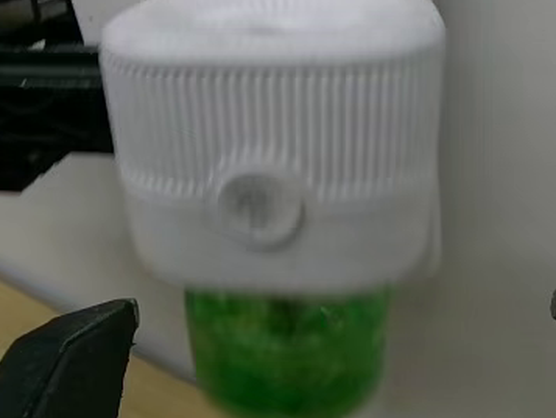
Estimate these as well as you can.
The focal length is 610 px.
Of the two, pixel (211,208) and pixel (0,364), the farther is pixel (211,208).
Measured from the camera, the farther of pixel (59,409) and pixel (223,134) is pixel (223,134).
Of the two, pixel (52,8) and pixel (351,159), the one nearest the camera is pixel (351,159).
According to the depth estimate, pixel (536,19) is 17 centimetres from the camera.
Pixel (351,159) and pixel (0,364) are 6 centimetres apart.
